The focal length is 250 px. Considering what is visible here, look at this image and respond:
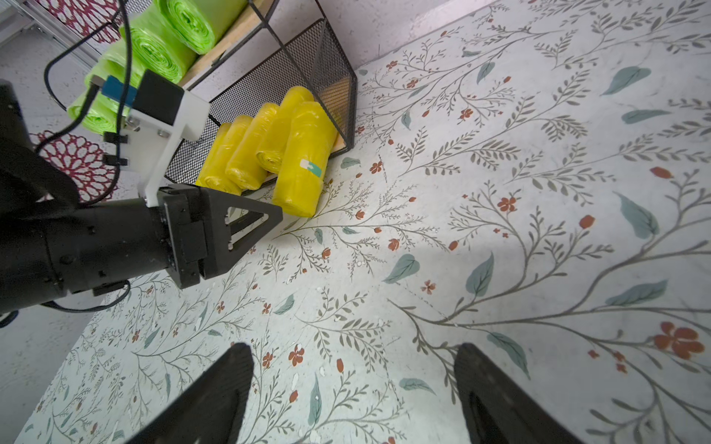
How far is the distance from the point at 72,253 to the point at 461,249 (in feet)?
0.894

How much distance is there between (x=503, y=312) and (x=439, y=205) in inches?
3.81

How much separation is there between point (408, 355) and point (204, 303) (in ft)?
0.945

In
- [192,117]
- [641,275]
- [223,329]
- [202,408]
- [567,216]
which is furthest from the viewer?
[223,329]

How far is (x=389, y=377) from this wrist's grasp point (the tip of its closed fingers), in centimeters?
10.7

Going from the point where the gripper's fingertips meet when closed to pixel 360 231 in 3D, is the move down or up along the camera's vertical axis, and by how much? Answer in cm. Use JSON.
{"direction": "up", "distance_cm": 3.7}

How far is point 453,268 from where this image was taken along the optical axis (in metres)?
0.197

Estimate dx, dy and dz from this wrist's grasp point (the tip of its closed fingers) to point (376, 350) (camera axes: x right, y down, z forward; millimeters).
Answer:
(18, 47, 100)

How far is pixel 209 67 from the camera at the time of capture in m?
0.247

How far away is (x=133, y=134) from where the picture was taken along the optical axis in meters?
0.193

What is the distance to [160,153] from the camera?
0.196 m

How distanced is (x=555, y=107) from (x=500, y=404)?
9.67 inches

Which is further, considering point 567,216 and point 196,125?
point 196,125

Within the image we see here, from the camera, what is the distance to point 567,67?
23.2 centimetres

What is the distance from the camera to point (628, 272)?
0.476 feet

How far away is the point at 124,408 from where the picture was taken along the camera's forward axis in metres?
0.315

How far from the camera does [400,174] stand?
27.2cm

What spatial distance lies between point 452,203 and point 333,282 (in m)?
0.133

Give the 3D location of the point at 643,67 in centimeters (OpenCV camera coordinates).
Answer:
(23.2, -11.1, 19.7)

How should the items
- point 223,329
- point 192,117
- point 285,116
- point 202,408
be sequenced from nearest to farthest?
point 202,408
point 192,117
point 223,329
point 285,116

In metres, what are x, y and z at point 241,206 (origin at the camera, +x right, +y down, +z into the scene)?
(-0.097, -0.009, 0.218)

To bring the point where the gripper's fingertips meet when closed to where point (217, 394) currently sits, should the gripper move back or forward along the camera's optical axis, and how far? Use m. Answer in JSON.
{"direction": "back", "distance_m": 0.021}

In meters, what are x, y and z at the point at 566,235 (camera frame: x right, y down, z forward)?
(0.146, 0.011, 0.170)

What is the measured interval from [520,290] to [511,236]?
0.126 ft

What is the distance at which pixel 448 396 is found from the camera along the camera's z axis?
16.0cm

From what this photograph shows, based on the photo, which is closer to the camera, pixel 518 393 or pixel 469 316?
pixel 518 393

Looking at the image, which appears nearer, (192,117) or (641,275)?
(641,275)
